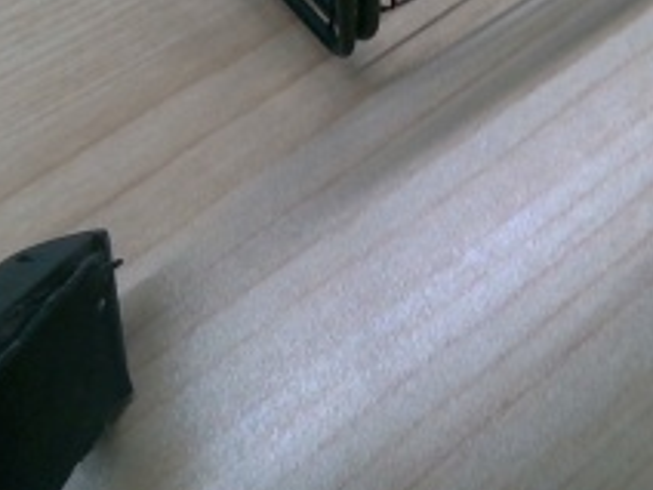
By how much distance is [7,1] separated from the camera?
13.2 cm

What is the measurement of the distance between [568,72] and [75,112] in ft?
0.289

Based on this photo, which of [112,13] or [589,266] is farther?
[112,13]

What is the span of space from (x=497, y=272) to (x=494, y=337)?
10 mm

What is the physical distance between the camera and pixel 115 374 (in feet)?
0.292

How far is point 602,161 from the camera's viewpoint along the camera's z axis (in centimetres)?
10.9

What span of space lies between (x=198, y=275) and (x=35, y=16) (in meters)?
0.064

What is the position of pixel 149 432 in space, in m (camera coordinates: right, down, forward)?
(-0.025, 0.027, 0.099)

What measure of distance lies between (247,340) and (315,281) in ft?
0.044

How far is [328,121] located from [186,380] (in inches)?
1.92

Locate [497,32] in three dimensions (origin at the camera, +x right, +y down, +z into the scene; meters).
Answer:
(0.032, -0.039, 0.120)

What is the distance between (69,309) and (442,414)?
0.171 feet

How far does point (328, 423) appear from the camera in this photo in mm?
97

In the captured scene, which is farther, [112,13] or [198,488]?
[112,13]

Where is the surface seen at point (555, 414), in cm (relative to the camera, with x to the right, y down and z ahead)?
(3.3, 2.4, 9.5)

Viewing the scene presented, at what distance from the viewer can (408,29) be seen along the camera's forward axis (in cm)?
12.2

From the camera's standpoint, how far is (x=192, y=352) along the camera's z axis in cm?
10.3

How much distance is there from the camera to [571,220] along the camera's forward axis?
0.105m

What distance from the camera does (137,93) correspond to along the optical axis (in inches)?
4.77

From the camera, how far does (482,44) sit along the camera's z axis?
0.392 ft
